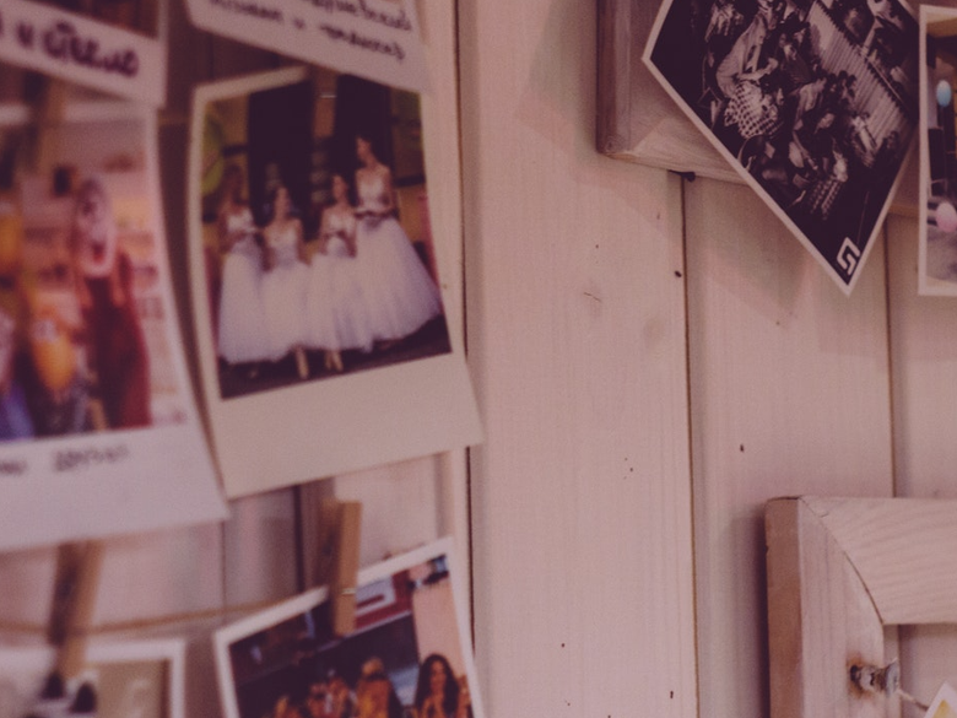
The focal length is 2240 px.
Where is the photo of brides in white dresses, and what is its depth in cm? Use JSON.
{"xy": [314, 232], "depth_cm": 57.6}
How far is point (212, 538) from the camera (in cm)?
56.2
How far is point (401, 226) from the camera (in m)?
0.59
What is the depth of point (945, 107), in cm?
69.3
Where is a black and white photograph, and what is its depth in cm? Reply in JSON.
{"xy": [789, 59], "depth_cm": 65.9}
